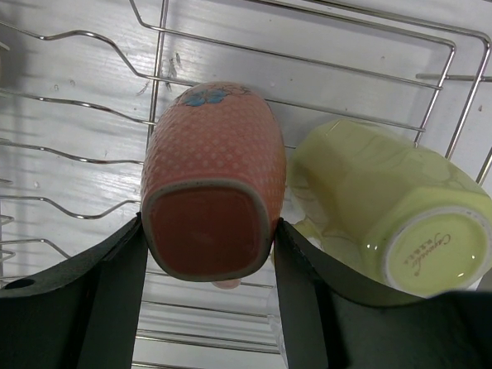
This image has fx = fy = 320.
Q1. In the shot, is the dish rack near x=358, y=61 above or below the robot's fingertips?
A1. above

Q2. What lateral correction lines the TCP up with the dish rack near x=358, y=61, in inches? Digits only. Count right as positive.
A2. 4.0

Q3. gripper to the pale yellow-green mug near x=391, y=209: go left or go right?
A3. right

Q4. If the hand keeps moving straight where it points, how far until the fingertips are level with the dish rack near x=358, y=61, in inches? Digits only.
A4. 5.7

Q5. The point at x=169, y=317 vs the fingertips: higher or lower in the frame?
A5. lower

